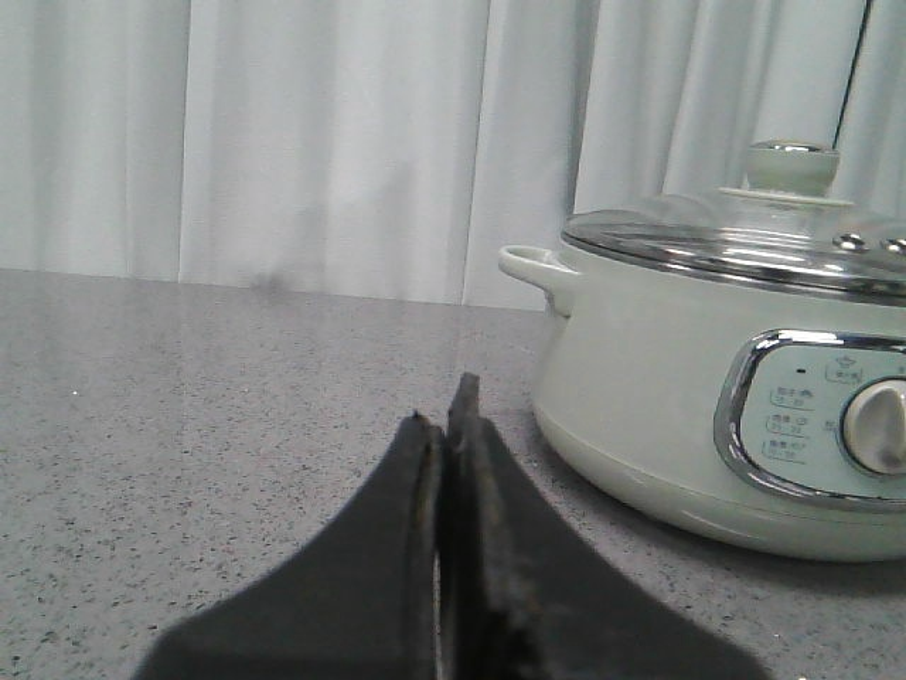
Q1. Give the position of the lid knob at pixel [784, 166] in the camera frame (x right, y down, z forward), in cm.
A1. (17.6, -7.6, 37.3)

